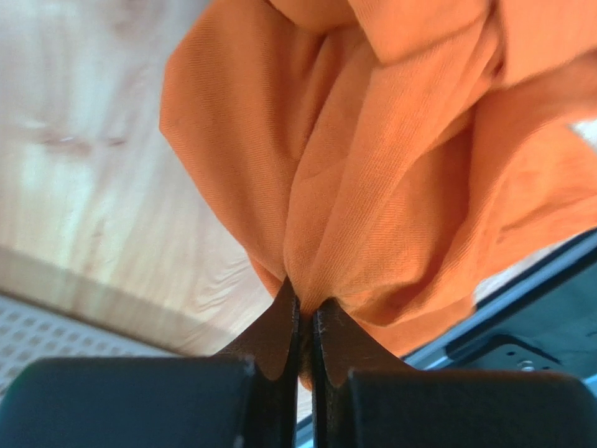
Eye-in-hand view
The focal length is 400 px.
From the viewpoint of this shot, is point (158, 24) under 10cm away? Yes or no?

no

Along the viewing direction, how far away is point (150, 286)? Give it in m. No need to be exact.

0.30

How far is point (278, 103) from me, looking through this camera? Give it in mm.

155

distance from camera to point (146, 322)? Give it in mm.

326

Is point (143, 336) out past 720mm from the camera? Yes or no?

no

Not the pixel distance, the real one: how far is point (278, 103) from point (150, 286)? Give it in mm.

196

